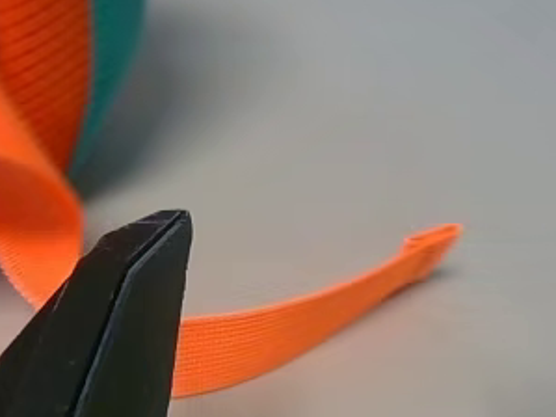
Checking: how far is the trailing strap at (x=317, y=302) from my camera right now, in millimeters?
188 mm
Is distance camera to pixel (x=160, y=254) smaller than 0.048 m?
nope
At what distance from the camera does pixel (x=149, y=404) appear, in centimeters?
10.1 cm
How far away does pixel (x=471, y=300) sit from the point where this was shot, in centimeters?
21.1 cm
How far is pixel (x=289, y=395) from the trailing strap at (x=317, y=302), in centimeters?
2.5 cm
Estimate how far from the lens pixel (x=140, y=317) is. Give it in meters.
0.097 m
